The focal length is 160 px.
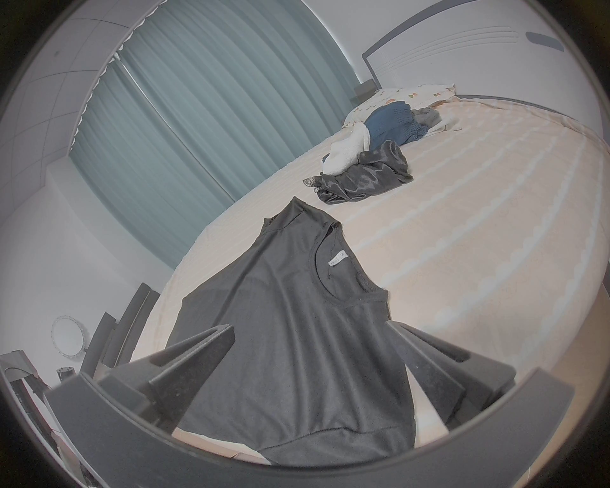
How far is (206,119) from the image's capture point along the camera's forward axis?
115.7cm

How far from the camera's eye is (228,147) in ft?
4.442

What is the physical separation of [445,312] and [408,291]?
1.84 inches

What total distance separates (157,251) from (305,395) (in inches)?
111.13

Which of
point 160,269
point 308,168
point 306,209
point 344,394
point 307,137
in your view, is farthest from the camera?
point 160,269

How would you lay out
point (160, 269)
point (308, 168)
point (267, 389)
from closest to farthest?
point (267, 389), point (308, 168), point (160, 269)

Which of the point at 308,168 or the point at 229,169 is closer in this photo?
the point at 308,168

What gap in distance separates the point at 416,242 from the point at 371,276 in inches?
3.07

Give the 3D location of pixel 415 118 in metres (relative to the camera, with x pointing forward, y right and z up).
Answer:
(0.348, 0.322, 0.364)

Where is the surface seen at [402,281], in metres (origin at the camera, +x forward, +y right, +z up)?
(0.176, 0.116, -0.044)

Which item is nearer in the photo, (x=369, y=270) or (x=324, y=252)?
(x=369, y=270)

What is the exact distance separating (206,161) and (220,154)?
16.8 cm

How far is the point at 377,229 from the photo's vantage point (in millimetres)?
254

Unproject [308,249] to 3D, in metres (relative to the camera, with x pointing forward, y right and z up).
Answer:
(0.311, 0.007, -0.010)

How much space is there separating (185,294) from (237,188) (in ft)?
4.374

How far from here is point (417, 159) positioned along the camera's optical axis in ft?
1.036

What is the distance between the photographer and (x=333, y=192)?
37.2 centimetres

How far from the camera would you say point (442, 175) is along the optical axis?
9.43 inches

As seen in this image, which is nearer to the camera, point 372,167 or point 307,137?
point 372,167

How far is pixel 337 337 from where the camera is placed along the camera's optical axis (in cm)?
16.9

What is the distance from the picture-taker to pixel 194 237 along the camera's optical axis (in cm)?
189.7

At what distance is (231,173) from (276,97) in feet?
2.779

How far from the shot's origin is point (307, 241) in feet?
1.075
